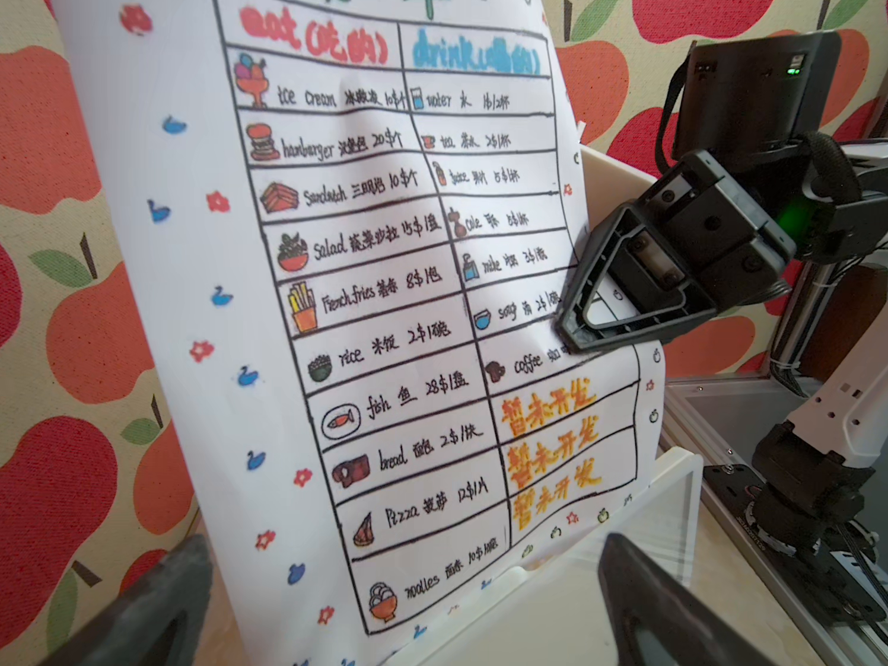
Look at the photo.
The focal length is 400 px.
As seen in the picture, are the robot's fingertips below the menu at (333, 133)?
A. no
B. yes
B. yes
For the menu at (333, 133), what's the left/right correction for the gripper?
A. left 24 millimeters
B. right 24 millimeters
A. left 24 millimeters
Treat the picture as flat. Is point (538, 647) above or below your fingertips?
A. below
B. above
A. below
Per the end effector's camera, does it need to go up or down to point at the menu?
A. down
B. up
B. up
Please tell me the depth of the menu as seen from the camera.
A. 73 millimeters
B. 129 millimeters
B. 129 millimeters
